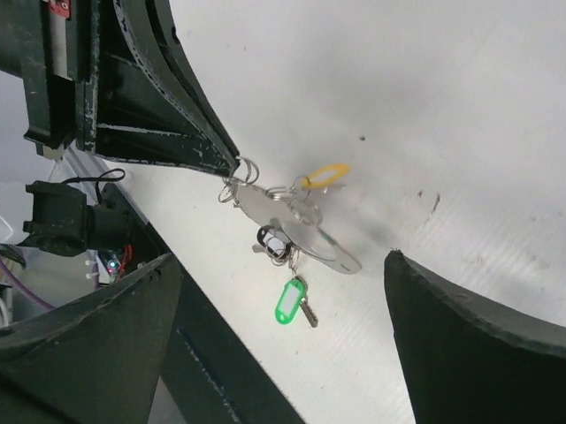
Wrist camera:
Looking at the image, is the yellow tag at pixel (337,170) situated on the gripper's left or right?
right
How big is the gap between the gripper tips and the green tag at pixel (293,293)? Use centimetres.
24.2
How far ahead of your fingertips is the yellow tag at pixel (337,170), counting only the way the gripper faces? Use centimetres.
19.5
